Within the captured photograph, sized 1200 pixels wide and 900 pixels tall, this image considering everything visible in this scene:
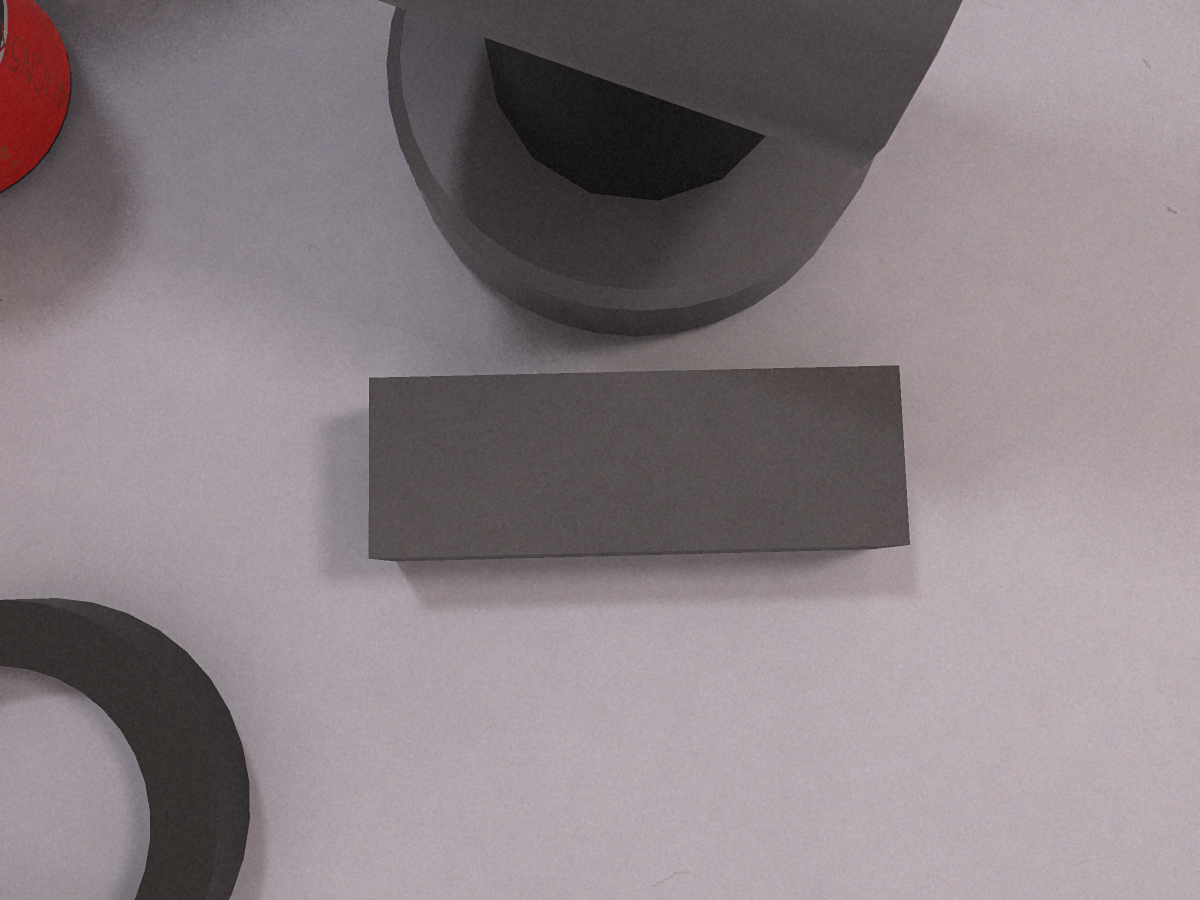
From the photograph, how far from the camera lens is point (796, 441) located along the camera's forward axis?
0.249m

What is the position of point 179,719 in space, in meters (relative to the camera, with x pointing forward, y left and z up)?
(0.251, 0.098, -0.063)

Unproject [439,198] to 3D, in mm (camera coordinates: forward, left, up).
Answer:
(257, 38, 60)

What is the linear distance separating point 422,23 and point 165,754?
0.600 ft

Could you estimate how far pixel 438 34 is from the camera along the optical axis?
260 mm

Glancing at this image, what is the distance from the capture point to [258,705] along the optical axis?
0.275 metres

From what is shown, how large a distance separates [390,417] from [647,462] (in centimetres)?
6.0

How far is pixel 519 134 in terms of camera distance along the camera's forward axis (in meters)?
0.255

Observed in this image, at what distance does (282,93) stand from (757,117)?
173mm

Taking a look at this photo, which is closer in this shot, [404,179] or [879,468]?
[879,468]

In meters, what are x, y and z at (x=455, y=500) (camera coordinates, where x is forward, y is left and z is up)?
(0.247, 0.033, -0.012)

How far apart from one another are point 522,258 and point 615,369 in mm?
46

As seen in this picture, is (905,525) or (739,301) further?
(739,301)

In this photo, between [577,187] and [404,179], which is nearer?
[577,187]

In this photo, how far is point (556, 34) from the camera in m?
0.163

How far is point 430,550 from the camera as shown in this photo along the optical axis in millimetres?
246

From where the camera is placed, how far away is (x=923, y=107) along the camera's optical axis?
0.296m

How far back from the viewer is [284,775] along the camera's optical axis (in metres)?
0.273

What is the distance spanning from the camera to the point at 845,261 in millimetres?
290

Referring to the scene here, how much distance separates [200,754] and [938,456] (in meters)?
0.197
